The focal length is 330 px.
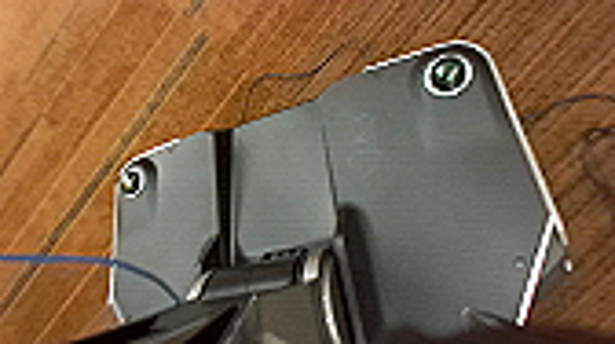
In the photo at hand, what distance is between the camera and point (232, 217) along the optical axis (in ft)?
1.73

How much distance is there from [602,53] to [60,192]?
4.378 feet

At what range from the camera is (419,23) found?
690 millimetres

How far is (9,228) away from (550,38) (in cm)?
149.5

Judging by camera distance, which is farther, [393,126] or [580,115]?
[580,115]

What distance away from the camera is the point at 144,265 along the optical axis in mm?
542

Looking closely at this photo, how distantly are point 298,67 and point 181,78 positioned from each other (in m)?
0.33

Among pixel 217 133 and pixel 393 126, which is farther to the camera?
pixel 217 133

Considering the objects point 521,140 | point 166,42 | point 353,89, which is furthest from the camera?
point 166,42

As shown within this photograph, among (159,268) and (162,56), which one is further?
(162,56)

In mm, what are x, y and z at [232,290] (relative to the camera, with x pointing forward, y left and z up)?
(348, 79, -126)

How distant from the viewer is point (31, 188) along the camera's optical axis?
1005mm

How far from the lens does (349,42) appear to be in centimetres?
73.8

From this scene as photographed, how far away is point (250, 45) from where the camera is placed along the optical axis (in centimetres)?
81.7

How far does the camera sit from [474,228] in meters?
0.38

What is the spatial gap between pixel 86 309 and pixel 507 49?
126.9cm

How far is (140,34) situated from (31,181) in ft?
1.86

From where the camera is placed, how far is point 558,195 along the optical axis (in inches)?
22.72

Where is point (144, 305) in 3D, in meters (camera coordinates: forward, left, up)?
(0.530, 0.261, -0.215)

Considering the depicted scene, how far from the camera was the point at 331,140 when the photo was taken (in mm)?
466

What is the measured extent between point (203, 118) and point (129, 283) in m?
0.47

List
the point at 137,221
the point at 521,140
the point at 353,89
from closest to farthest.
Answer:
the point at 521,140 → the point at 353,89 → the point at 137,221

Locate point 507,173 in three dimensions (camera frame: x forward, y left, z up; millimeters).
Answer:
(378, -229, -2)
